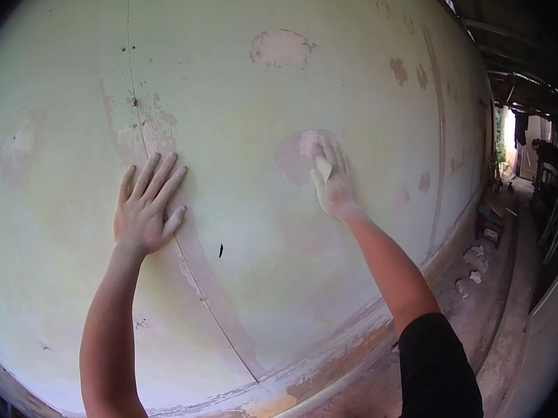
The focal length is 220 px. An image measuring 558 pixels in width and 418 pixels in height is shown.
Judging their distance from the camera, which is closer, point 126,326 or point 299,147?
point 126,326

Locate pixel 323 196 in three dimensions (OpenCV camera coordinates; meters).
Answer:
(0.098, -0.029, 0.469)

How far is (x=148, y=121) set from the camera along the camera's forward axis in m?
0.29

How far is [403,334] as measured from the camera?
25.5cm

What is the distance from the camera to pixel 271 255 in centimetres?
48.6

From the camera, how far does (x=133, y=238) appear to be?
294 millimetres

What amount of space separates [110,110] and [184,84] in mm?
138

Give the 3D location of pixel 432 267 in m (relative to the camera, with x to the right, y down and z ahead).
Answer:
(1.191, 0.436, 1.294)

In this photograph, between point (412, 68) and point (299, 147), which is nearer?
point (299, 147)

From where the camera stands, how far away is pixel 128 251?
273 millimetres

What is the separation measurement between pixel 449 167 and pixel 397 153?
70.3 cm

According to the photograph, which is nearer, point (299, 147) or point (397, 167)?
point (299, 147)

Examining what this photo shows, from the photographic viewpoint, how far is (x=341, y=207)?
0.46 metres

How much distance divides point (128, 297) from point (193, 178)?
23.3 cm

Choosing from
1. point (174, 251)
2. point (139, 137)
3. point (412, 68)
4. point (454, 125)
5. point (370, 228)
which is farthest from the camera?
point (454, 125)

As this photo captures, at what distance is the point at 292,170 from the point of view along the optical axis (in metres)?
0.45

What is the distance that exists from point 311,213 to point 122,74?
49.8 centimetres

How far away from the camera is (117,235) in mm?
287

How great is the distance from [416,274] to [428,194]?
29.55 inches

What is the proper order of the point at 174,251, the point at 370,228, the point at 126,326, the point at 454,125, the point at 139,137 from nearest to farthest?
the point at 126,326
the point at 139,137
the point at 174,251
the point at 370,228
the point at 454,125

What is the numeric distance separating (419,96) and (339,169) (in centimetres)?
58.5

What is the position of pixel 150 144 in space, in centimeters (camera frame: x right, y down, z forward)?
(-21.7, -11.2, 30.5)

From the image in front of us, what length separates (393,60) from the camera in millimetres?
520
